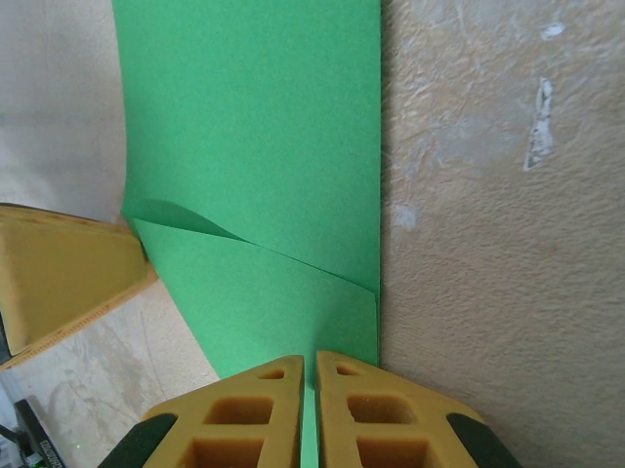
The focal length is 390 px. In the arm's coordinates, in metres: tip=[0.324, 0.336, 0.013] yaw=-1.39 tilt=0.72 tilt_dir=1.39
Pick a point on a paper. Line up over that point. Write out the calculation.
Paper: at (252, 97)
Where the gripper would land: (317, 366)
Gap right in the image ≈ -0.016 m
Gap up in the image ≈ 0.065 m
Image right, in the arm's axes = (cos(yaw), sin(yaw)) = (cos(-1.39), sin(-1.39)) = (0.180, -0.984)
Image up, in the arm's axes = (-sin(yaw), cos(yaw)) = (0.984, 0.180)
Move = gap right × image right + gap up × image up = -0.016 × (0.180, -0.984) + 0.065 × (0.984, 0.180) = (0.061, 0.027) m
Target = tip + move = (0.324, 0.336) + (0.061, 0.027) = (0.385, 0.363) m
Length of the move = √(0.061² + 0.027²) = 0.067 m
Lined up before moving (within 0.02 m)? 0.067 ≥ 0.02, so no
